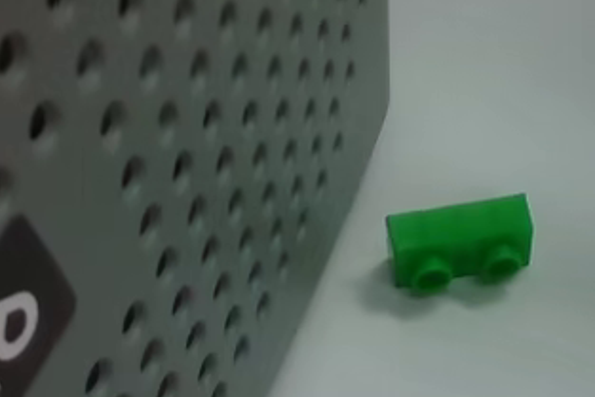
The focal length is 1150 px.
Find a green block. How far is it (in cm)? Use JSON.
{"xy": [470, 238], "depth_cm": 25.1}
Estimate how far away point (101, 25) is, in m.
0.136
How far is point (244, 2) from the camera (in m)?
0.171
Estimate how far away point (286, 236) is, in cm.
21.7
